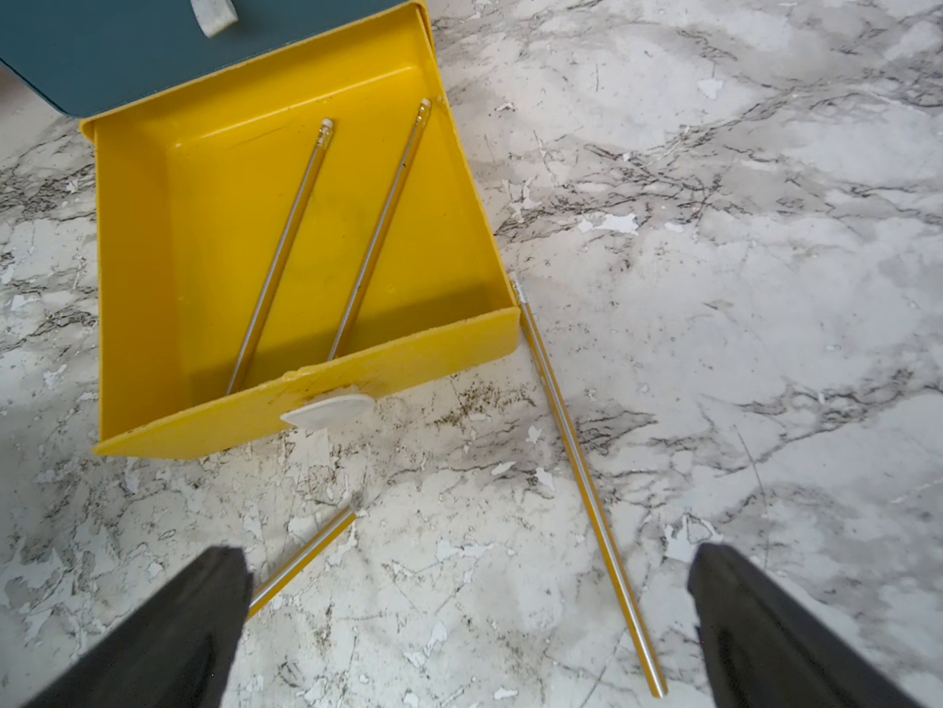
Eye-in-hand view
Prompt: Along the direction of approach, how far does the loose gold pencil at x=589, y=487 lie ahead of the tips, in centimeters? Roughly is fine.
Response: 10 cm

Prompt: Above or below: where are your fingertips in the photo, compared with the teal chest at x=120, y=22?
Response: below

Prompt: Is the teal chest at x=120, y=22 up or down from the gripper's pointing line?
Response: up

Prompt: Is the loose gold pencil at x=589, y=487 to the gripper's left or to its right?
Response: right

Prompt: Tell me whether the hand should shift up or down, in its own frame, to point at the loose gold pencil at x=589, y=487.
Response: down

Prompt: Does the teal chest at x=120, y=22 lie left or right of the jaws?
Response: left

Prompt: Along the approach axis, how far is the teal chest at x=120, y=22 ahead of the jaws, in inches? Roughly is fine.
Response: 7 in

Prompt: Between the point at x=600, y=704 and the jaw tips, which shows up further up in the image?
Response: the jaw tips

